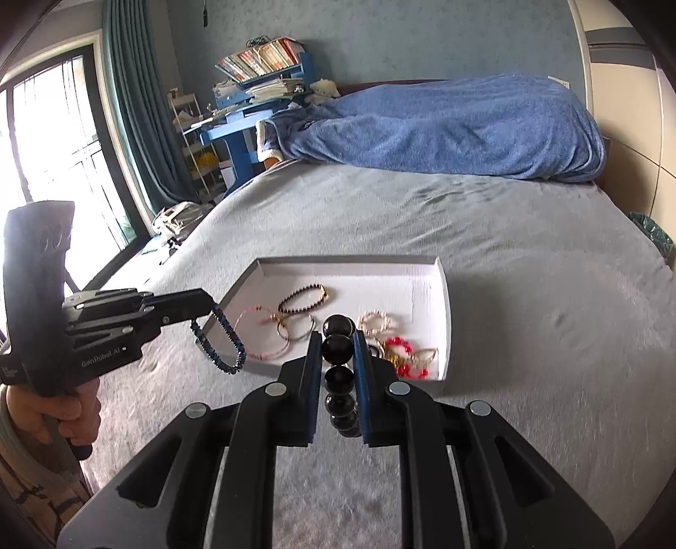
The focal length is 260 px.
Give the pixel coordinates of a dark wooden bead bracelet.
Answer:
(338,372)

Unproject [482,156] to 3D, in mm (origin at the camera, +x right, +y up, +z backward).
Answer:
(489, 399, -693)

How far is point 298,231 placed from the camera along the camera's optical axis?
0.560 metres

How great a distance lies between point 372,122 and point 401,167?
23.2 cm

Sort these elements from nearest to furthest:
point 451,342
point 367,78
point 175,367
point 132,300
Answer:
point 132,300, point 451,342, point 175,367, point 367,78

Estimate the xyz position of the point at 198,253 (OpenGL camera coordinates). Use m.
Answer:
(-0.321, 0.055, -0.550)

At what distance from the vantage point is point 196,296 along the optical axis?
166mm

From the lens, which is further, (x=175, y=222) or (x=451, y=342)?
(x=175, y=222)

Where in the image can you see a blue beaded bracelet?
(224, 342)

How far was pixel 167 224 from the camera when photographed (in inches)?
56.50

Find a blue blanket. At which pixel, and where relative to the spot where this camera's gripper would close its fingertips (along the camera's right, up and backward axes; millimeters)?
(443,123), offset (383, 581, -615)

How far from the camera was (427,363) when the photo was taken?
25.5 centimetres

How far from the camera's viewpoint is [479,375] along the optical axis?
0.755 ft

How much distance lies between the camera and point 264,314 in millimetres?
365

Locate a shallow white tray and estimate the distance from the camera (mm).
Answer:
[443,296], 283 mm

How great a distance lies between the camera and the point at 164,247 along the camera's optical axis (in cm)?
145.2

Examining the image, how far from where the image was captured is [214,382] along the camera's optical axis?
0.280 meters

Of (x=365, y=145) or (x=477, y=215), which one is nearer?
(x=477, y=215)

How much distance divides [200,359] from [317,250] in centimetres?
28.1

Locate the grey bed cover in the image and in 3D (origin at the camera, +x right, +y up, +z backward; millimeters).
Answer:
(528, 275), at (304, 3, -327)

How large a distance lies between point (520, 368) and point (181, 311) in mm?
324

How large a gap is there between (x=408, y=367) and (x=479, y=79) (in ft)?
4.174
